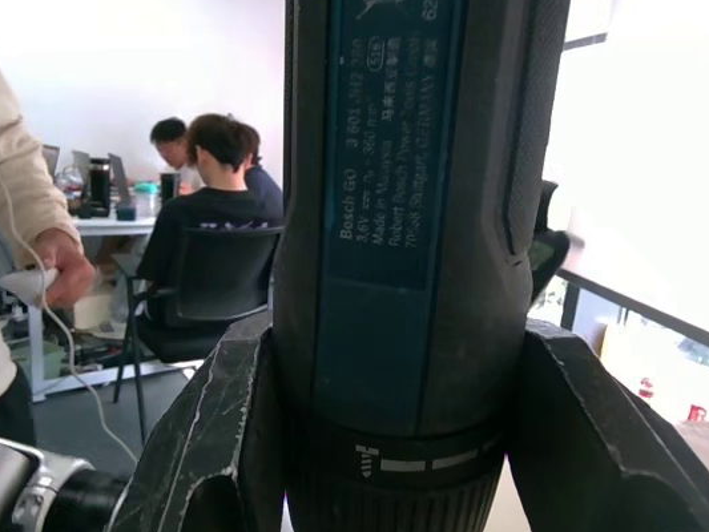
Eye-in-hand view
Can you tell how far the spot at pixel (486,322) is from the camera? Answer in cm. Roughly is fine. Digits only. 7
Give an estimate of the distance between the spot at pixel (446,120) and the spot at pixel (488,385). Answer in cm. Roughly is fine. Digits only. 4
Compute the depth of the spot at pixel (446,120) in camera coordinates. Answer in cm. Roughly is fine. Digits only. 6
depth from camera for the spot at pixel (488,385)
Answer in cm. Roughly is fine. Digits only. 7
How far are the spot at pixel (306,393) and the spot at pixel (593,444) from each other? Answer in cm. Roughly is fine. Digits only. 4
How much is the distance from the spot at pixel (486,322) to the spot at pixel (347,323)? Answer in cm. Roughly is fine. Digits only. 2
